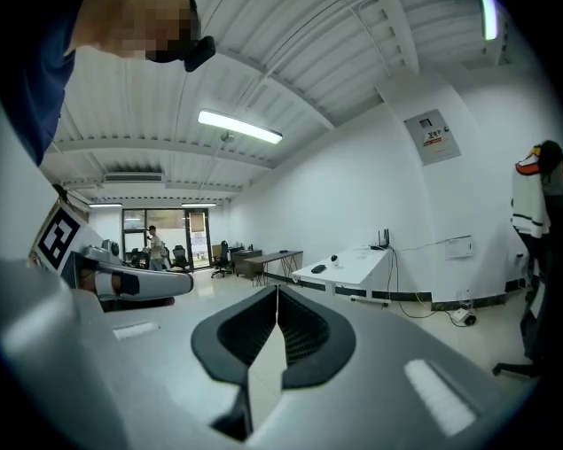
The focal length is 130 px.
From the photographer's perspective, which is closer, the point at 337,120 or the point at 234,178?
the point at 337,120

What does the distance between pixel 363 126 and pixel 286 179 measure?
62.79 inches

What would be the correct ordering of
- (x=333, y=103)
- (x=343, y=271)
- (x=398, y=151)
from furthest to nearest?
(x=333, y=103), (x=398, y=151), (x=343, y=271)

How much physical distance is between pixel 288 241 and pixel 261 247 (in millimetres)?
943

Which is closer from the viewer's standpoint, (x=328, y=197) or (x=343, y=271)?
(x=343, y=271)

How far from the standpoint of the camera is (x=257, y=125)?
137.1 centimetres

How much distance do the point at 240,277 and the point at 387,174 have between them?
11.663ft

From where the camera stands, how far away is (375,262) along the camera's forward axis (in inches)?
36.35

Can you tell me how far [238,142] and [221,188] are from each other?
1.97 meters

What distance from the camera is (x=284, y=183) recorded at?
2616mm

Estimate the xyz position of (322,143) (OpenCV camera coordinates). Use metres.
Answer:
(0.652, -1.294, 1.904)

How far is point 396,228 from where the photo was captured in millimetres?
1255

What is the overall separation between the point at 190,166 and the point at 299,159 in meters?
2.29

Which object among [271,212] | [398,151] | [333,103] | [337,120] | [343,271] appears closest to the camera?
[343,271]

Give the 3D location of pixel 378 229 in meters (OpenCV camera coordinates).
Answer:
(1.166, 0.065, 1.426)

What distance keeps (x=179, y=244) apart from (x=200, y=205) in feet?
5.07

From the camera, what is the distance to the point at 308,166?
84.10 inches

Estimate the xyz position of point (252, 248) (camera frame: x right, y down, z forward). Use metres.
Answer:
(-0.789, 0.636, 3.567)

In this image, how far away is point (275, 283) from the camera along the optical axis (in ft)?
8.94

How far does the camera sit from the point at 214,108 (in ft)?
4.24

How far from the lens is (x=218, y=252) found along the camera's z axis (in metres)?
4.15

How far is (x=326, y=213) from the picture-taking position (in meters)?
1.95

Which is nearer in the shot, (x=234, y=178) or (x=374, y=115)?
(x=374, y=115)
